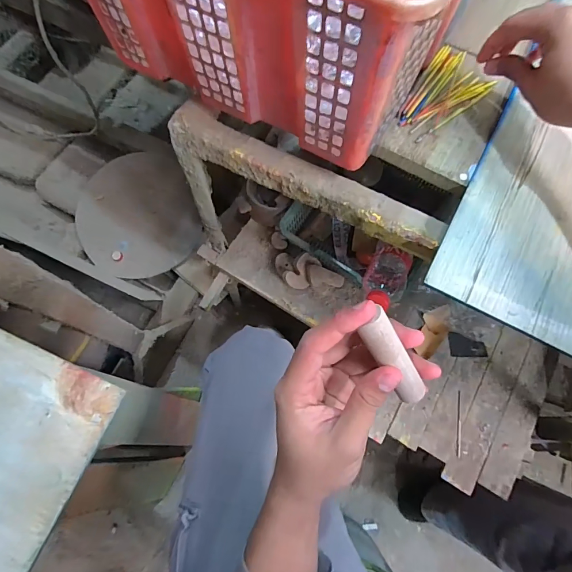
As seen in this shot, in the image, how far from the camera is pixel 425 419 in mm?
589

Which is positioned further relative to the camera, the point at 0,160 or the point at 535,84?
the point at 0,160

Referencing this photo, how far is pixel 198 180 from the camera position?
1.542 ft

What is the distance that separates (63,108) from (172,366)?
0.753 meters

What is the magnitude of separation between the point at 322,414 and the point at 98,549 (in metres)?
0.864

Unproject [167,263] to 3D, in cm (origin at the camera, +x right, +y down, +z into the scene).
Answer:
(-29.6, -5.5, 91.1)

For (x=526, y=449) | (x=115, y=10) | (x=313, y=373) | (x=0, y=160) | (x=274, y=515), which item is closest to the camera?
(x=313, y=373)

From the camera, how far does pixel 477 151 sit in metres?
0.366

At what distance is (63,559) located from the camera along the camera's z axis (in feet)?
2.572

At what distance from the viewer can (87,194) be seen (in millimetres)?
917

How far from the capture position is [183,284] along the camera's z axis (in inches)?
35.97

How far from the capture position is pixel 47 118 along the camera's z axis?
1031 mm

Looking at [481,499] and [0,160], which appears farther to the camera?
[0,160]

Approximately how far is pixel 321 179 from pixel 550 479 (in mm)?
894

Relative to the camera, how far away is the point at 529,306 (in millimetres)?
304

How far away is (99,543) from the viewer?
798mm

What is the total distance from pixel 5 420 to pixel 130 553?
766 mm

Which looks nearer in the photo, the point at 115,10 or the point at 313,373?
the point at 313,373

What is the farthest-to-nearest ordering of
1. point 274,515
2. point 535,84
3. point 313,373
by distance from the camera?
1. point 535,84
2. point 274,515
3. point 313,373

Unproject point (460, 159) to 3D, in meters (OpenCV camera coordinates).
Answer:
(0.174, -0.127, 0.364)

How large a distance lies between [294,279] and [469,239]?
34.6cm

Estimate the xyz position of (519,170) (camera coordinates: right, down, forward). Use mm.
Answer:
(226, -112, 352)

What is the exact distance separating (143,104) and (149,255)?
500mm
